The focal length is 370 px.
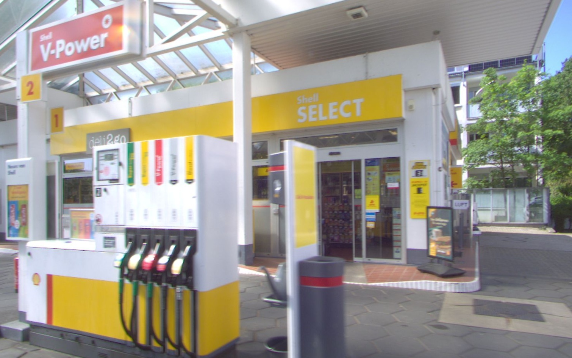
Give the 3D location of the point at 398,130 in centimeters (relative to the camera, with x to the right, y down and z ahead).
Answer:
(226, -94, 745)

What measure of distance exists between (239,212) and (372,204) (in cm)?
494

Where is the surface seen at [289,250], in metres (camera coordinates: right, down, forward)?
(0.09, 1.58, 8.52)

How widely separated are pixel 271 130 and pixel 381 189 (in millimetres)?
2795

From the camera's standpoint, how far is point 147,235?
3182 millimetres

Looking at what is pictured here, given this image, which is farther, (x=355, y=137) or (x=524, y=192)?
(x=524, y=192)

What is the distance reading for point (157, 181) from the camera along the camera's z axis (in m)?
3.18

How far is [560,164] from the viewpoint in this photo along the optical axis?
1761 centimetres

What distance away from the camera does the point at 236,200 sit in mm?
3295

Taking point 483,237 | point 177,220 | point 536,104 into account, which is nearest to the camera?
point 177,220

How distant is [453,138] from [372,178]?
5.51 meters

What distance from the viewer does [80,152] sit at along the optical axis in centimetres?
1198

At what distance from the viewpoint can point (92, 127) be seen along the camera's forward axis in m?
11.5

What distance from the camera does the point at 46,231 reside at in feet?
14.4

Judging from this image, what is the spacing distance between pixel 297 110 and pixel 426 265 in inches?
160

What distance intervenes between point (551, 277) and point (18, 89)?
890cm

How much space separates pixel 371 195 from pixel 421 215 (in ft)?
3.43

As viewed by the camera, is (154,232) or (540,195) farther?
(540,195)

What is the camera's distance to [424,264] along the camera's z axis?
714cm

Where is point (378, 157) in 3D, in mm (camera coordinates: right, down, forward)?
(1947, -418, 7721)

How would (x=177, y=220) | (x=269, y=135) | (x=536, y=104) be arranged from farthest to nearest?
(x=536, y=104) → (x=269, y=135) → (x=177, y=220)

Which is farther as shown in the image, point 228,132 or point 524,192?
point 524,192

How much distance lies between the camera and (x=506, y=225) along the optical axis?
19.6 metres
